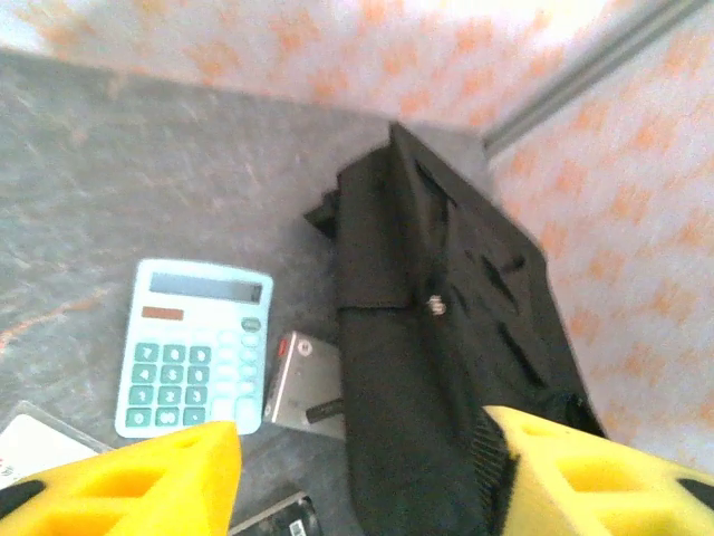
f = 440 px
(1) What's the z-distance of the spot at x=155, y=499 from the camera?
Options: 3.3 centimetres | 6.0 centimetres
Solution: 6.0 centimetres
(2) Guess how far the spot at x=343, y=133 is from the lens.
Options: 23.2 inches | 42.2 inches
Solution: 23.2 inches
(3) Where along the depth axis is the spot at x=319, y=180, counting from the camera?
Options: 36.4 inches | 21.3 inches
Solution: 21.3 inches
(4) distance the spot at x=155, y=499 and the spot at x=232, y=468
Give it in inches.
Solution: 1.1 inches
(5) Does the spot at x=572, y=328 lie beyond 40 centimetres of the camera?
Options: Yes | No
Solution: Yes
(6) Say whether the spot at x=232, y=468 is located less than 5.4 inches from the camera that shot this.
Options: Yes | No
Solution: Yes
